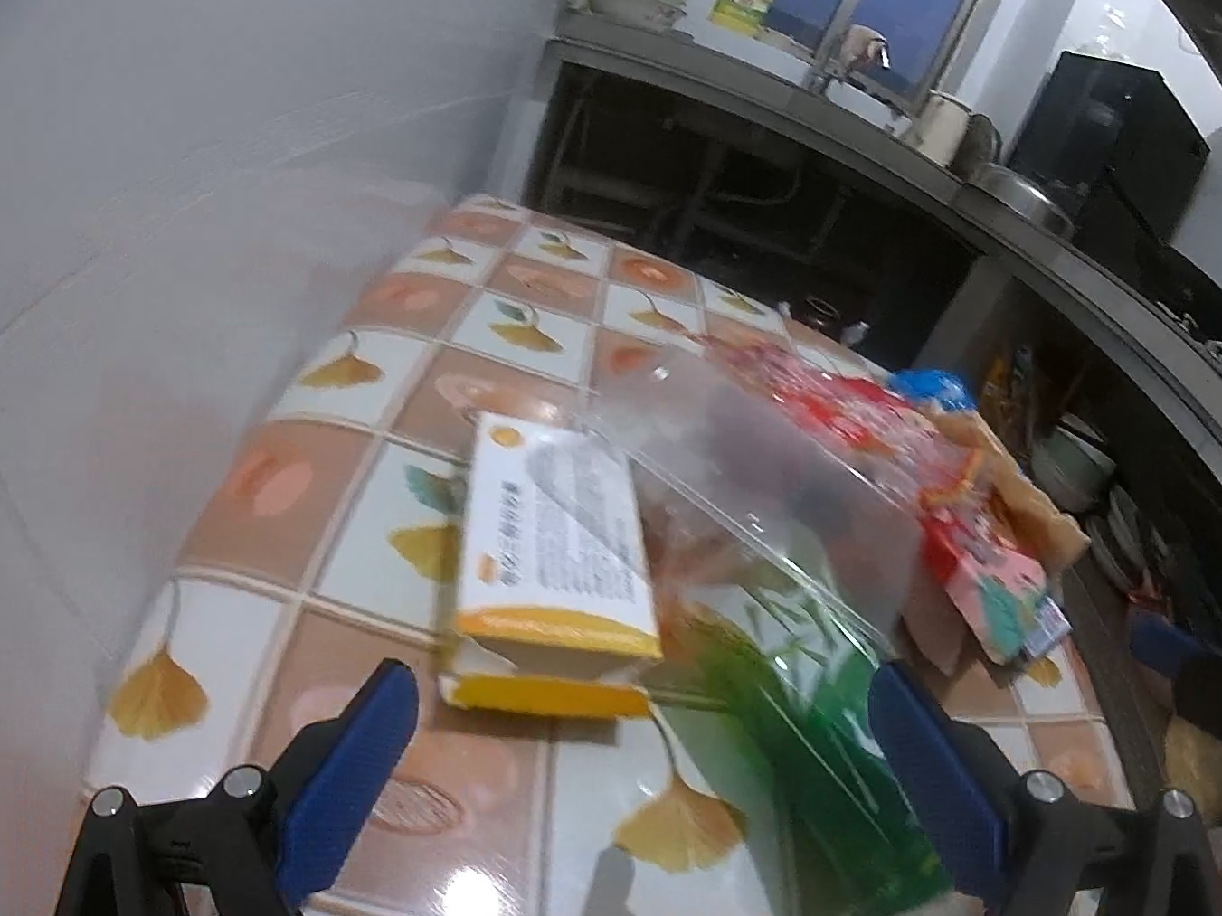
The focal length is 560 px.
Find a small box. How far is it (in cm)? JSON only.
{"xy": [553, 631], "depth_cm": 17.4}
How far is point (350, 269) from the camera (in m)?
0.34
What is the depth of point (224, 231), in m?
0.16
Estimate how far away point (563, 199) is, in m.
1.41
